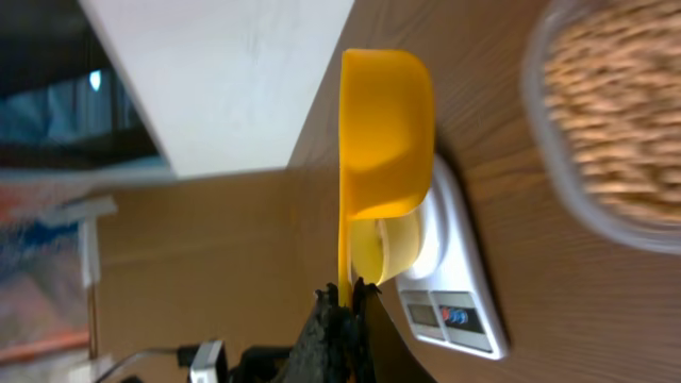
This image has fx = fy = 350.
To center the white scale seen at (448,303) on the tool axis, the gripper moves 11.0 cm right and 17.5 cm down.
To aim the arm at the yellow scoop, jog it 1.5 cm right and 4.9 cm up.
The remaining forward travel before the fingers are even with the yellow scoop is 3.2 cm.
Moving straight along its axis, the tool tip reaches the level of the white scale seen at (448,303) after 19.4 cm.
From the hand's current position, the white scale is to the right.
